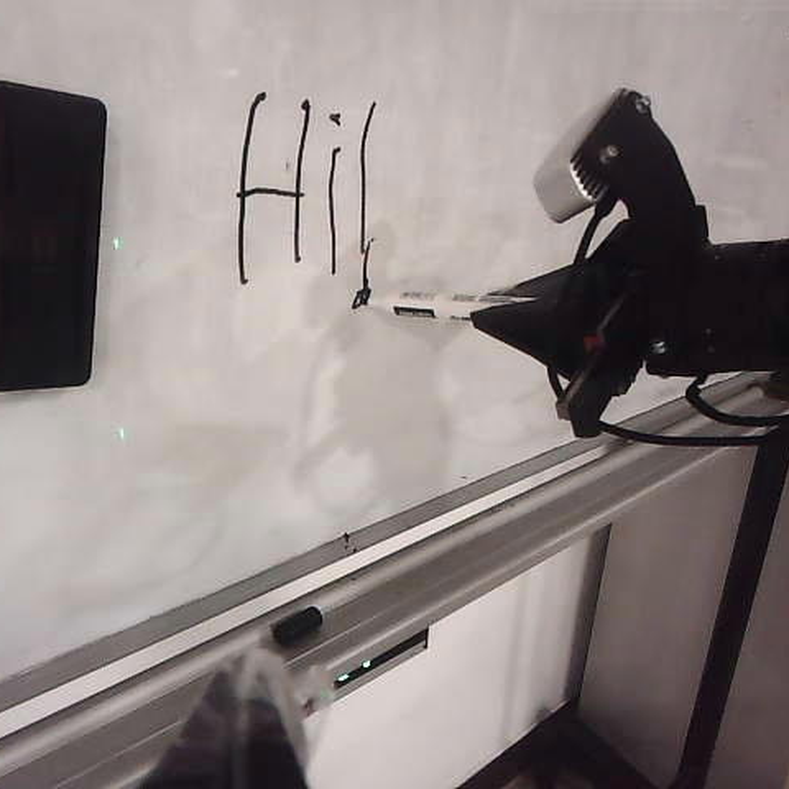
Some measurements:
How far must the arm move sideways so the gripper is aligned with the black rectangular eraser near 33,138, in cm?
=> Around 10.2cm left.
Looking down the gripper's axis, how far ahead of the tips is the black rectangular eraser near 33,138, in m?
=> Approximately 0.245m.
